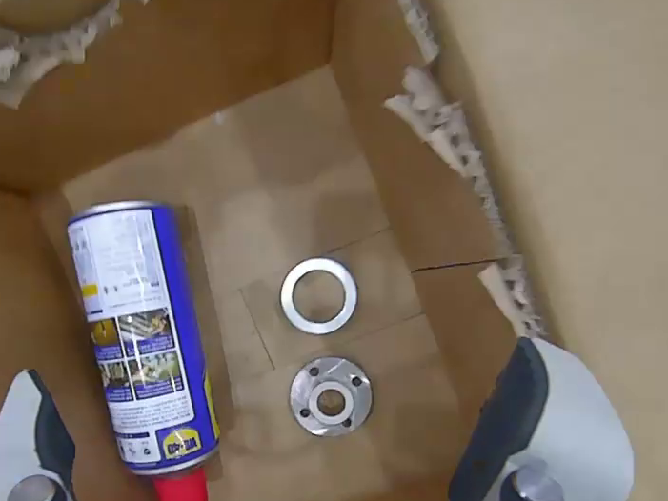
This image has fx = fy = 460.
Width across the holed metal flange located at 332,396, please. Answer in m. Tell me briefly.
0.057 metres or so.
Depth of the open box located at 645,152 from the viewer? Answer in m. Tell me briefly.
About 0.134 metres from the camera.
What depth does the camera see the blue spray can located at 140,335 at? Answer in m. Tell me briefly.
The camera is 0.261 metres from the blue spray can located at 140,335.
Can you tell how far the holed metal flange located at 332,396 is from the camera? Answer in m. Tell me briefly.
About 0.322 metres from the camera.
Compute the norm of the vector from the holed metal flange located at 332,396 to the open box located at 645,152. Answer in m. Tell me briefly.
I'd say 0.230 metres.
